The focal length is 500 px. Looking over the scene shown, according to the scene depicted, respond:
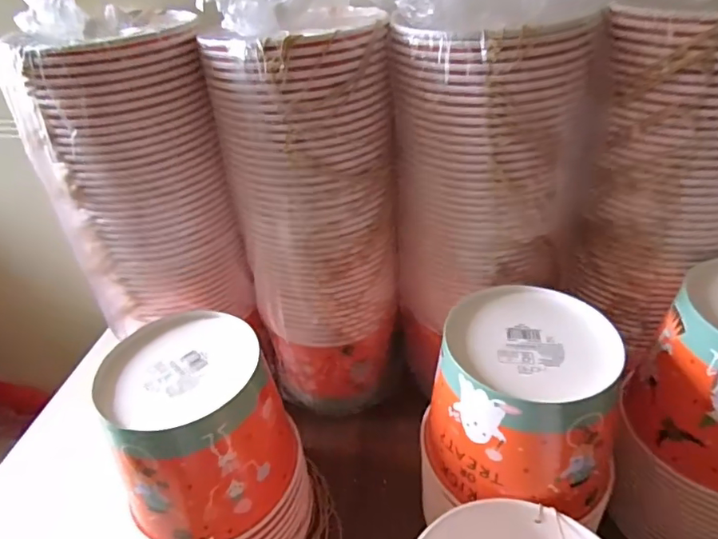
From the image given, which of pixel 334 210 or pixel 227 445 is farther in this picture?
pixel 334 210

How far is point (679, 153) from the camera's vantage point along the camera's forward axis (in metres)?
0.389

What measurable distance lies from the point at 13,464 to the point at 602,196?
71.2cm

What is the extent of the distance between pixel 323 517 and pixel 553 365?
0.297 m

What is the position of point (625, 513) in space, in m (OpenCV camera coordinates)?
(0.253, 0.231, 0.481)

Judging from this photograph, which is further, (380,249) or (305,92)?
(380,249)

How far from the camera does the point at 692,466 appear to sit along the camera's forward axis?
0.404 metres

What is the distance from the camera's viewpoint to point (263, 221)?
0.469m

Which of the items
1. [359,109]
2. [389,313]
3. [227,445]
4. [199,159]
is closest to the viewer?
[227,445]

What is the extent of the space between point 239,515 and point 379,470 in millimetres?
259

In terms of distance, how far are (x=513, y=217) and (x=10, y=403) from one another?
106.9cm

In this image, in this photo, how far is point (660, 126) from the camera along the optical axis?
38.5 centimetres

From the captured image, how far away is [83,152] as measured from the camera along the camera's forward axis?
0.425 m

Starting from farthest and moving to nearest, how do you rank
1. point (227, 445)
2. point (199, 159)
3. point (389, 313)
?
point (389, 313) > point (199, 159) > point (227, 445)

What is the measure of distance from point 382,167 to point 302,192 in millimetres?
79

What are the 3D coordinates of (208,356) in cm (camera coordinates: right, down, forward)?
(-12.9, 7.4, 42.6)

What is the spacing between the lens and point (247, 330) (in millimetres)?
437

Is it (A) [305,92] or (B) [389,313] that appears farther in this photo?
(B) [389,313]

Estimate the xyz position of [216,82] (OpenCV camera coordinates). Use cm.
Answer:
(-12.1, -15.9, 42.0)

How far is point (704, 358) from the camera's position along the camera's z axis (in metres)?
0.368

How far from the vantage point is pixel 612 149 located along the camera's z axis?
1.360 ft

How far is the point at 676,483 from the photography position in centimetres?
42.1

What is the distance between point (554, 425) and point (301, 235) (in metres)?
0.260
